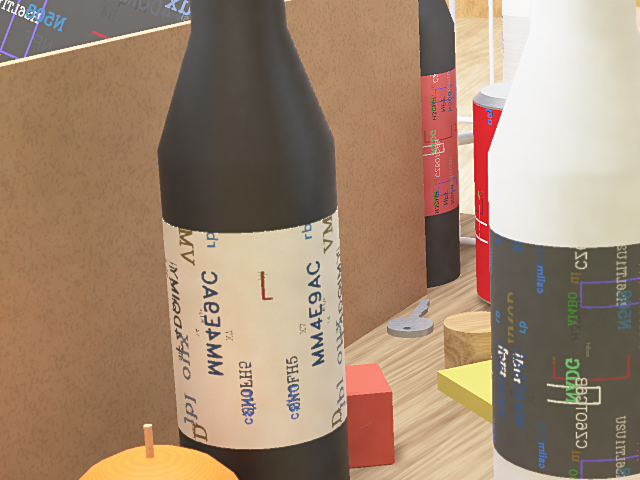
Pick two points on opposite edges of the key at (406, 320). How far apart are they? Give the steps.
Real span ≈ 1.9 cm
Opposite edges: (387, 323), (424, 318)
Apparent span = sqrt((424 - 387)^2 + (323 - 318)^2) = 37 px
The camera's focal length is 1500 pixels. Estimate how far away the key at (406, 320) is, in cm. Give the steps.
Distance = focal length * real span / apparent span = 1500 * 1.9 / 37 = 77.0 cm
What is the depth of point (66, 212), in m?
0.525
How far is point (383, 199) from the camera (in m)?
0.742
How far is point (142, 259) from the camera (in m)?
0.567
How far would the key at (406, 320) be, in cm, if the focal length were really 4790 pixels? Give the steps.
Distance = focal length * real span / apparent span = 4790 * 1.9 / 37 = 246.0 cm
